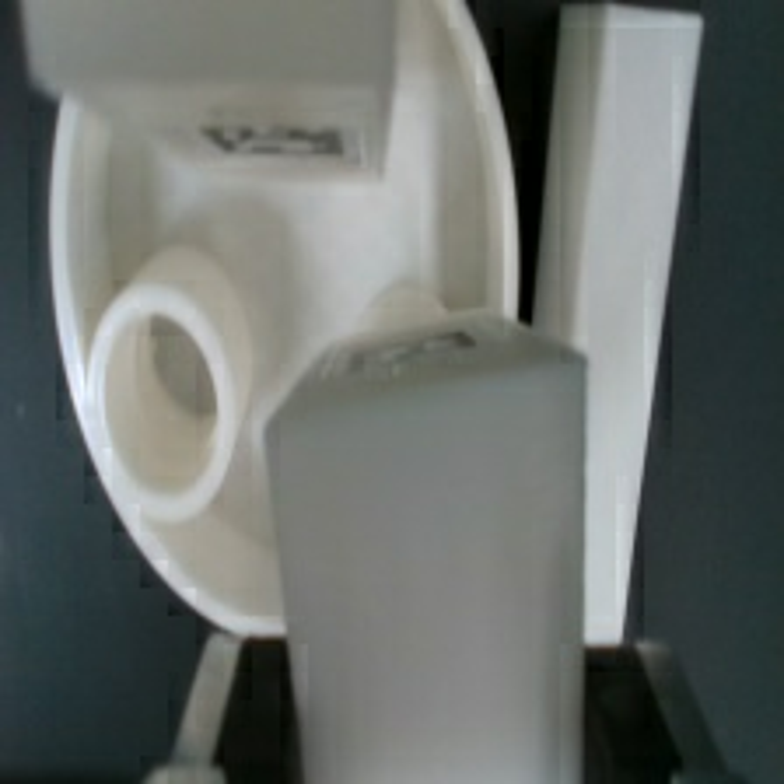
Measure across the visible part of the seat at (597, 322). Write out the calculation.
Physical size ~ 3.1 cm
Edges: (532, 315), (661, 330)
Size in pixels = sqrt((661 - 532)**2 + (330 - 315)**2) = 130 px
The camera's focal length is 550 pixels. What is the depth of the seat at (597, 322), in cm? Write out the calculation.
Depth = focal length * physical size / size in pixels = 550 * 3.1 / 130 = 13.1 cm
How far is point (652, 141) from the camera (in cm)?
12.0
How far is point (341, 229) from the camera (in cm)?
14.6
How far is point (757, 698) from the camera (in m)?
0.189
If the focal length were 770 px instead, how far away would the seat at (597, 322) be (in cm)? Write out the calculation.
Depth = focal length * physical size / size in pixels = 770 * 3.1 / 130 = 18.4 cm
